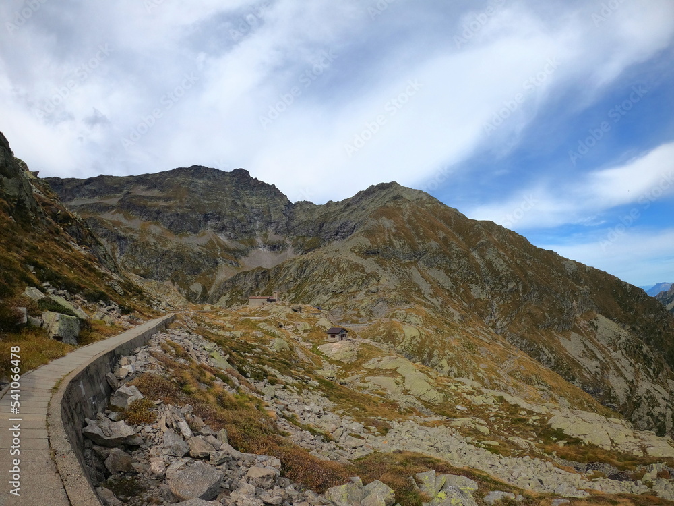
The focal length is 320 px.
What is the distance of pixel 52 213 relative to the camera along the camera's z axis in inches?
2291

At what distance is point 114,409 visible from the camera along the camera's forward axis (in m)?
13.5

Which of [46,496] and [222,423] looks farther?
[222,423]

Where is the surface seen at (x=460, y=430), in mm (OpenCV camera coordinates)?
(17522, 25299, 44969)

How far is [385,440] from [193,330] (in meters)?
30.5

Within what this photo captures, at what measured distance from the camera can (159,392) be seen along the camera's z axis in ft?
51.8

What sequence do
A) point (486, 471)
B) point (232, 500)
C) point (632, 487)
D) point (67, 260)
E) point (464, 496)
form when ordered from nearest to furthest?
1. point (232, 500)
2. point (464, 496)
3. point (486, 471)
4. point (632, 487)
5. point (67, 260)

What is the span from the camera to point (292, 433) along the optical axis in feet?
78.6

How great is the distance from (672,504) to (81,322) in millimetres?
53444

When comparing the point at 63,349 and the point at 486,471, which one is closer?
the point at 63,349

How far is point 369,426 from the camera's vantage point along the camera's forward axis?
34844 mm

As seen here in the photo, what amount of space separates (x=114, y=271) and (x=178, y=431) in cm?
6665

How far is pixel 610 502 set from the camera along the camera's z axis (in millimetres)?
26141

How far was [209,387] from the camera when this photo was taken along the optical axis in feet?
74.9

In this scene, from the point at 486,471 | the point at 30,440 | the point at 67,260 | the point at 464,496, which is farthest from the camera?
the point at 67,260

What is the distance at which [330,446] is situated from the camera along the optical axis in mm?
24688

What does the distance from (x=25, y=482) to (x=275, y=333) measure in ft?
241

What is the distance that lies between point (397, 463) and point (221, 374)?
16765mm

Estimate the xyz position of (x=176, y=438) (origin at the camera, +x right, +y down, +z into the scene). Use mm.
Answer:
(-6071, 7013, 11922)

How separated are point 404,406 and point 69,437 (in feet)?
177

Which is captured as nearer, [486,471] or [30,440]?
[30,440]

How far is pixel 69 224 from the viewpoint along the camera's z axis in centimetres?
6150

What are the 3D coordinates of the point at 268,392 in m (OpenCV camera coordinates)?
(-7.27, 14.78, 33.53)
